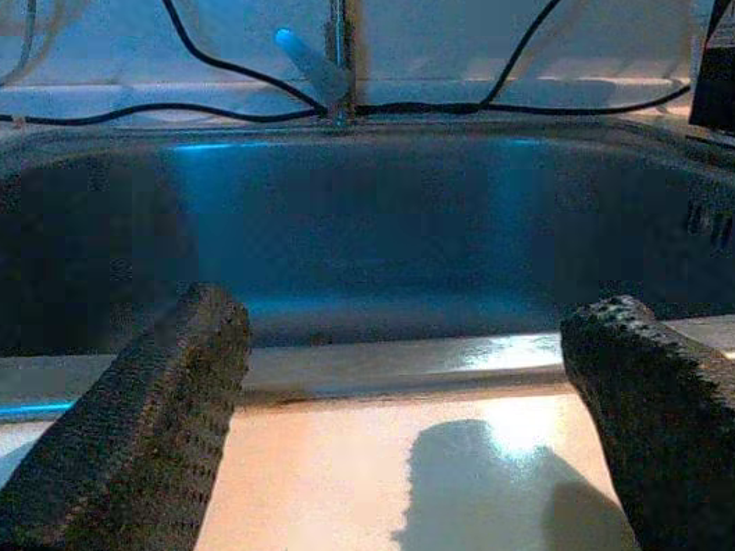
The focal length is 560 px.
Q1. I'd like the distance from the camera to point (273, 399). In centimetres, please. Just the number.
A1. 12.0

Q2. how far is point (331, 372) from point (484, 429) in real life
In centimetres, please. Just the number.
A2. 3.5

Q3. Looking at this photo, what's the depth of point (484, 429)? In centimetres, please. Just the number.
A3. 11.0

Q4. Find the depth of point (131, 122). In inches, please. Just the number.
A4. 20.4

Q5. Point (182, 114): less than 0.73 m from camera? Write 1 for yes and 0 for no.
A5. 1

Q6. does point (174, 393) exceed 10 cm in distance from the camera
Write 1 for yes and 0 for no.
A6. 0

